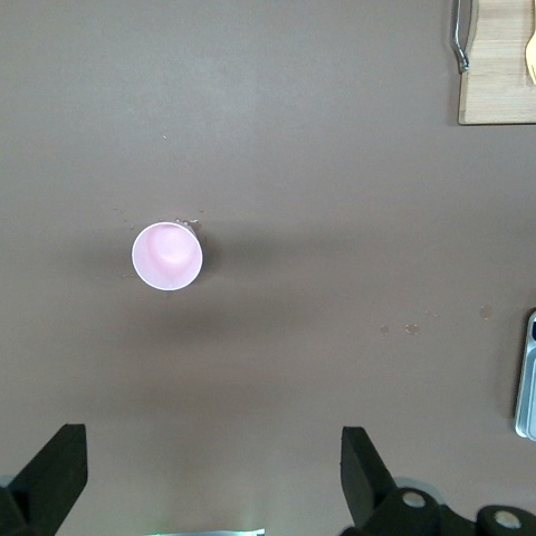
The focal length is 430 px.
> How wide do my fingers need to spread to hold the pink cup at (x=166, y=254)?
7.9 centimetres
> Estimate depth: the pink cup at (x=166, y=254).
52.9 centimetres
